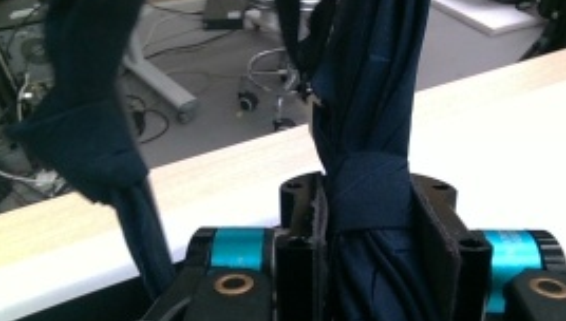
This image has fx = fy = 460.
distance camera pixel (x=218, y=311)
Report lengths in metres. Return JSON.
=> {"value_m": 0.063}
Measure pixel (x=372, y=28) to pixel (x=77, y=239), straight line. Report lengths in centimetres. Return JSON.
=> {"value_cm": 25.3}
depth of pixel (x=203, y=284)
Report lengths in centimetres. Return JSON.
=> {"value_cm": 7.0}
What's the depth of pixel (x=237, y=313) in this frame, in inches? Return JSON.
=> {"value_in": 2.5}
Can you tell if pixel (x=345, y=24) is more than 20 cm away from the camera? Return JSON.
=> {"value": false}
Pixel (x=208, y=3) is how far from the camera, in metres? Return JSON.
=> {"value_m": 2.236}
